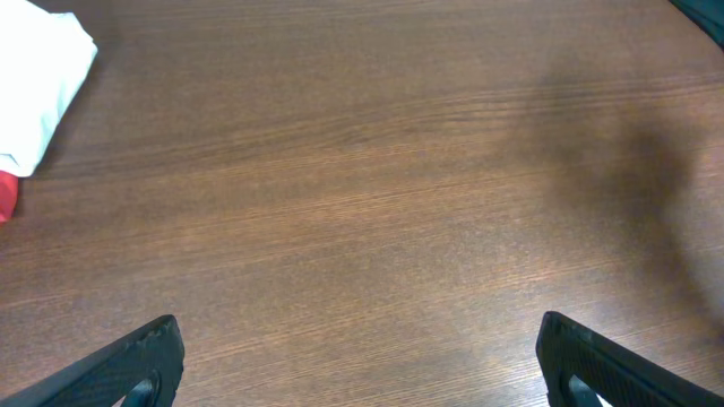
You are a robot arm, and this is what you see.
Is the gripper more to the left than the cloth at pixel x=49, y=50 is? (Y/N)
N
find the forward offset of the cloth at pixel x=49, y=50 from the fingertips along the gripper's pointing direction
Approx. 0.286 metres
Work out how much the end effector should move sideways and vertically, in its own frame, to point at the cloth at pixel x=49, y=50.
Left 0.284 metres; up 0.053 metres
